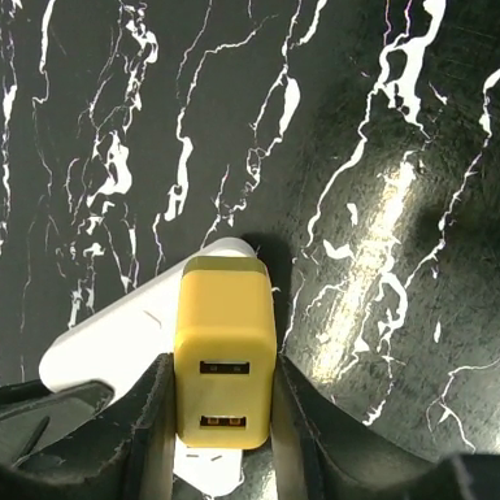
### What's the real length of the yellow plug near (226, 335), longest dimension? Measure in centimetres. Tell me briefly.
The longest measurement of the yellow plug near (226, 335) is around 5 cm.

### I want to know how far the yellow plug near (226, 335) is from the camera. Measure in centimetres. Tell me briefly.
Along the camera's viewing axis, the yellow plug near (226, 335) is 12 cm out.

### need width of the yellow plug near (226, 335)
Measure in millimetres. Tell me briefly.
The yellow plug near (226, 335) measures 25 mm across.

